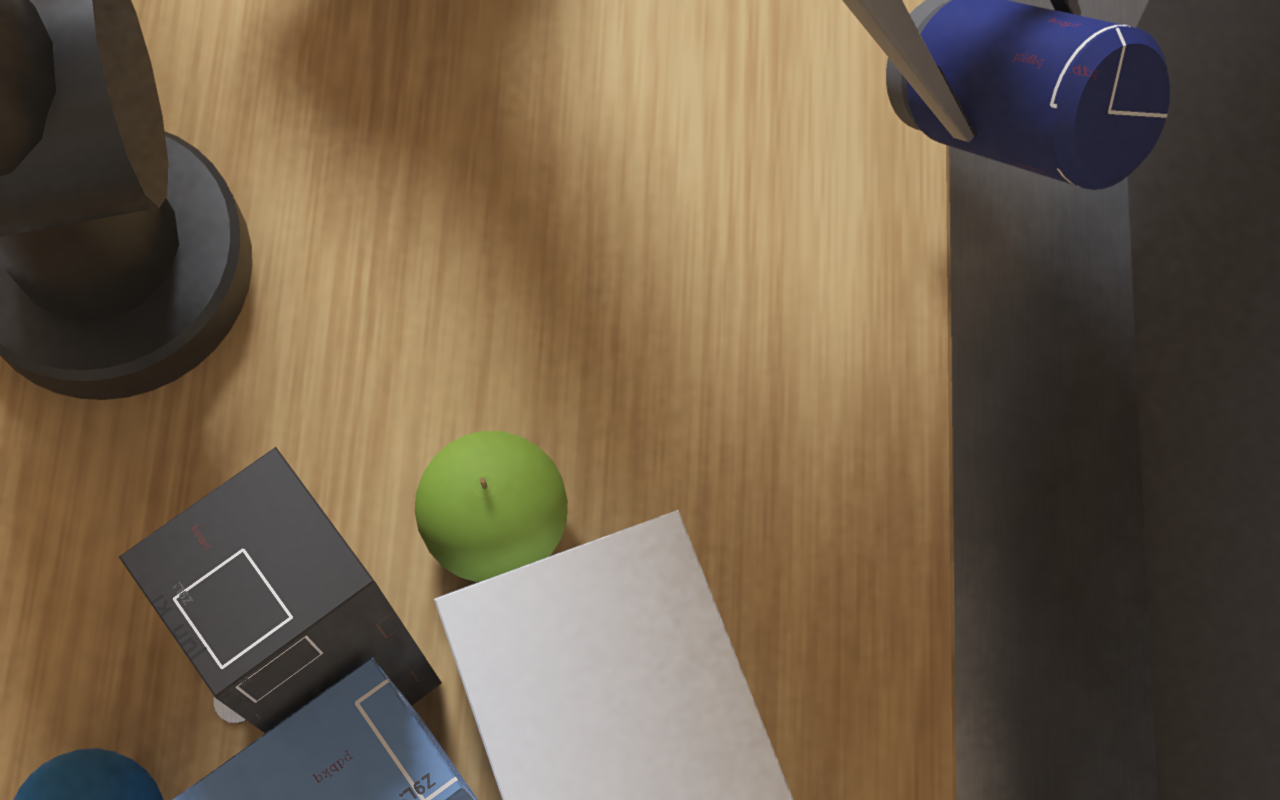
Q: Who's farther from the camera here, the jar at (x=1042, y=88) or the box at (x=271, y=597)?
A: That's the jar.
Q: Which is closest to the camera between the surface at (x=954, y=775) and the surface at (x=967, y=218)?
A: The surface at (x=954, y=775) is closer to the camera.
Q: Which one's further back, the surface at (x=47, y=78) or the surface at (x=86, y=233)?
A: The farther one is the surface at (x=86, y=233).
